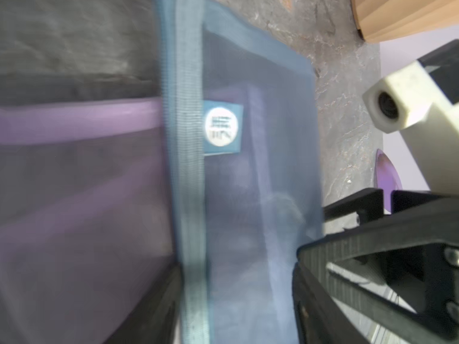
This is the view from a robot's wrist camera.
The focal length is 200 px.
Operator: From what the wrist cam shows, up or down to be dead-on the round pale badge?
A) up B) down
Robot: A
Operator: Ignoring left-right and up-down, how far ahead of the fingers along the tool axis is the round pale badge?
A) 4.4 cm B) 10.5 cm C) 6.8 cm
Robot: A
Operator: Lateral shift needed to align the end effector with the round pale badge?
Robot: 0.5 cm to the left.
